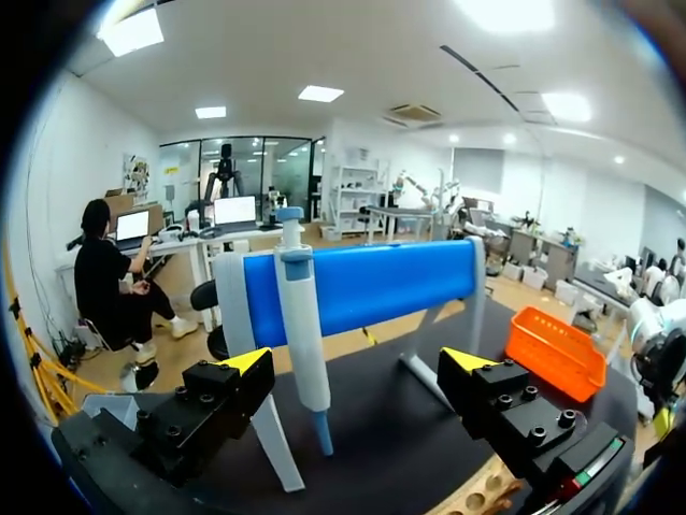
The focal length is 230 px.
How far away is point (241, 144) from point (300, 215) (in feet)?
19.11

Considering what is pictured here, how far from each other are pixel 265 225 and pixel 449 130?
4167mm

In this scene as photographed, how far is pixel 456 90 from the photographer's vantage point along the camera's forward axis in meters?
2.17

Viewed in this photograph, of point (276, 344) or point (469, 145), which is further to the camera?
point (469, 145)

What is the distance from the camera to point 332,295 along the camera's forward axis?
17.8cm

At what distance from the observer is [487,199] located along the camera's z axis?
4.68 m

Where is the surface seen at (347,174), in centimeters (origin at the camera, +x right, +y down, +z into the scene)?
(8.9, -173.0, 455.6)

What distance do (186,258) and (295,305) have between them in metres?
3.96

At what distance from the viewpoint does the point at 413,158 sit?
505.9 cm

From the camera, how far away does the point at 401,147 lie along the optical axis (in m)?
4.84

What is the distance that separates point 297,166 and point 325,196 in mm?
1431

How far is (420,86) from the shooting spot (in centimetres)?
233.2

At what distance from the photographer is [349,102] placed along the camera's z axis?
332.7 centimetres

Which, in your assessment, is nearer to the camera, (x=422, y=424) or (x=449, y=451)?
(x=449, y=451)

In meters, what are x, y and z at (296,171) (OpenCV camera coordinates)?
(-1.206, -2.204, 5.483)

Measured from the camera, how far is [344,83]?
2537 mm

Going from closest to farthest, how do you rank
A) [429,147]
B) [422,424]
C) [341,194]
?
[422,424], [341,194], [429,147]
